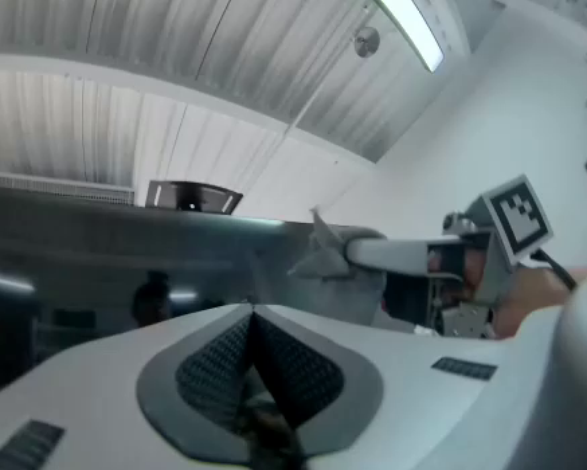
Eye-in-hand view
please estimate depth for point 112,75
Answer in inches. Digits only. 30.5
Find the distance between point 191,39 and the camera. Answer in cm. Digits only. 88.3
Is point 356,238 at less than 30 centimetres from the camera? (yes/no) Yes.
